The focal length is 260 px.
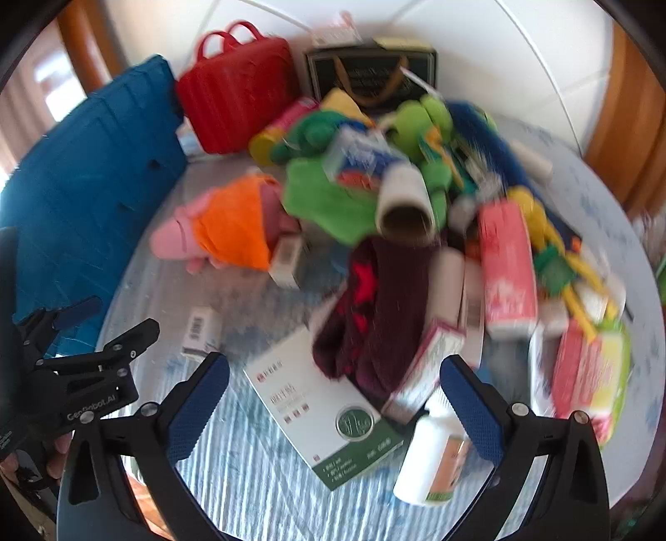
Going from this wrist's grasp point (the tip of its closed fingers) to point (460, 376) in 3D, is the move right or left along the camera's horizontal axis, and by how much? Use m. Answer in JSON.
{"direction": "right", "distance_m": 0.050}

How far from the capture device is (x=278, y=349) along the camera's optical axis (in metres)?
0.222

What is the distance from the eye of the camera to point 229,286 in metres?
0.306

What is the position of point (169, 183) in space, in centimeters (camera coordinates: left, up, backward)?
(35.0, 20.9, -43.2)

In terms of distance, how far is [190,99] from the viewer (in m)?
0.324

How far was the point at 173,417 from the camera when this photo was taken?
61 millimetres

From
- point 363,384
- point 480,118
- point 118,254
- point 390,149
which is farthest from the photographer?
point 118,254

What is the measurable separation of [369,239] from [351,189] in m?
0.087

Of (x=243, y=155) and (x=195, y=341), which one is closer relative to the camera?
(x=195, y=341)

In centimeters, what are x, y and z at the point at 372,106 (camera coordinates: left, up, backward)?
(-8.6, 38.3, -45.9)

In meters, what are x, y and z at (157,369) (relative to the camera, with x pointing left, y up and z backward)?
(0.229, -0.115, -0.257)

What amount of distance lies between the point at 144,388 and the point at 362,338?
29.8 centimetres

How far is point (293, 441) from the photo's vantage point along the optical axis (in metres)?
0.179

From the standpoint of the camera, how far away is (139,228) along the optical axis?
0.367 m

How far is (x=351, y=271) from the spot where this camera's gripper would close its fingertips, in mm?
76

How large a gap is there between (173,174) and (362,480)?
614 mm

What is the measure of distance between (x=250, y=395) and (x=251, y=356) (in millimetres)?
44

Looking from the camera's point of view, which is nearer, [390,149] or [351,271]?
[351,271]

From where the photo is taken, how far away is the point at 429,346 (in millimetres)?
172

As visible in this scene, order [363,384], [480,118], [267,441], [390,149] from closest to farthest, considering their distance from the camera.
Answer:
[363,384] → [267,441] → [390,149] → [480,118]

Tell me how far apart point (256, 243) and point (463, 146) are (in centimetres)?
31.8

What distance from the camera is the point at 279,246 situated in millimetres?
287

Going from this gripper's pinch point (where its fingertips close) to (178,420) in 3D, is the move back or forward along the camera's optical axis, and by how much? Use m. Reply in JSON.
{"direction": "back", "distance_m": 0.067}

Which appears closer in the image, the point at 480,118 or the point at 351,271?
the point at 351,271

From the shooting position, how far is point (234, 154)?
1.568 ft

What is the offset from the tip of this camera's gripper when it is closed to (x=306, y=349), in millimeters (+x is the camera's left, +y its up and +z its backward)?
(25, -24, -89)

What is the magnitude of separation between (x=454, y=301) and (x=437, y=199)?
0.094 m
